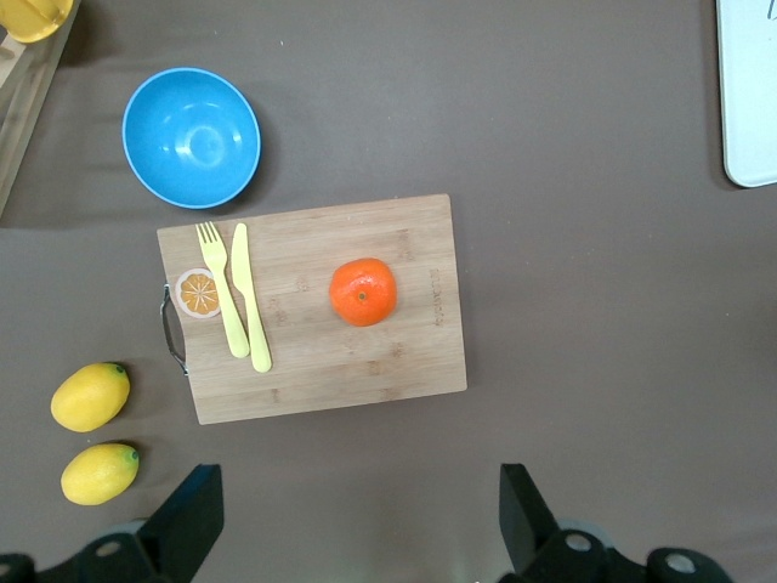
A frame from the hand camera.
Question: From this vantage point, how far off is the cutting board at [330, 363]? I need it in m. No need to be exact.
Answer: 0.56 m

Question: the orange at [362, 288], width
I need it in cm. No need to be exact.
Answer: 7 cm

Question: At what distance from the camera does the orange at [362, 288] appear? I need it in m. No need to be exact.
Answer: 0.49 m

